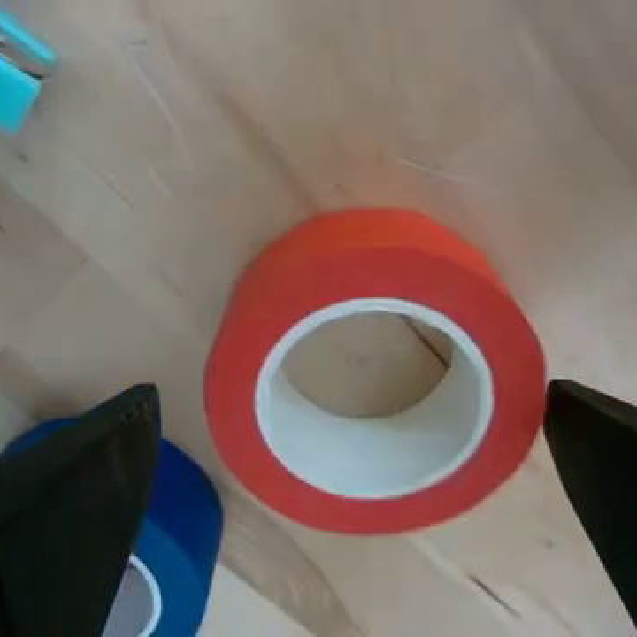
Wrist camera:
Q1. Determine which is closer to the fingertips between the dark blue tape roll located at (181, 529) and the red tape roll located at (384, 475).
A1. Between the red tape roll located at (384, 475) and the dark blue tape roll located at (181, 529), the end-of-arm tool is nearest to the red tape roll.

